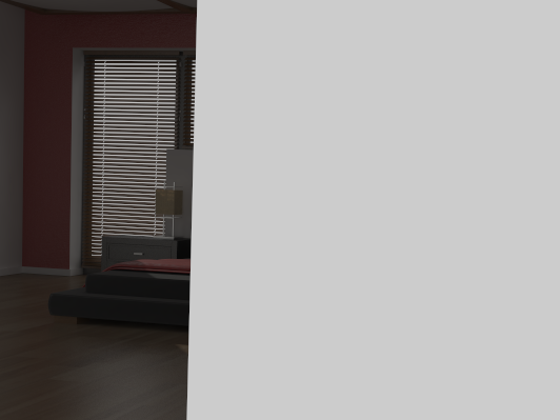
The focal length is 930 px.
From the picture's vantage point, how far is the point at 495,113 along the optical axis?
1352mm

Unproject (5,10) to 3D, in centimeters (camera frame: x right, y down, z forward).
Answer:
(-244, -178, 867)

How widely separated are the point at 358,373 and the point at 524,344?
26cm

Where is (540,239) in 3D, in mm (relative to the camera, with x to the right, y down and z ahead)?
(378, 42, 1334)

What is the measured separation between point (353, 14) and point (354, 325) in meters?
0.47

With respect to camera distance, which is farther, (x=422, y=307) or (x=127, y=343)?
(x=127, y=343)

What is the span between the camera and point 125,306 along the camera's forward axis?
230 inches

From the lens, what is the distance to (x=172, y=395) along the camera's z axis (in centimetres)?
406

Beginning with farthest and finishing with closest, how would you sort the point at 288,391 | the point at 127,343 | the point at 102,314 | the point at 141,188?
the point at 141,188 → the point at 102,314 → the point at 127,343 → the point at 288,391

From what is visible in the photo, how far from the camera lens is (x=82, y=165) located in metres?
9.02

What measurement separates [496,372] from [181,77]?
7.58m

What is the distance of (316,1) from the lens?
4.70ft

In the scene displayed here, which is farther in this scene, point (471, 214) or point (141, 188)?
point (141, 188)

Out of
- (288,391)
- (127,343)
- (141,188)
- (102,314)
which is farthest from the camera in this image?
(141,188)

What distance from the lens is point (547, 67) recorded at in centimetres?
133

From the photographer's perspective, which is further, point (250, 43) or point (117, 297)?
point (117, 297)

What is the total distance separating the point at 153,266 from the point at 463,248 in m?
5.09

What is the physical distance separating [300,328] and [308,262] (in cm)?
10

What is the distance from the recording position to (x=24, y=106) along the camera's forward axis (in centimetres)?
896

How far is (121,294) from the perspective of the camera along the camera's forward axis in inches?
237

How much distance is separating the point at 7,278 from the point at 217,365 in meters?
7.38

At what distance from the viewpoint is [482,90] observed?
136 cm

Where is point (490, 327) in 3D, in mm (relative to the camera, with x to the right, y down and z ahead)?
(311, 174, 1357)
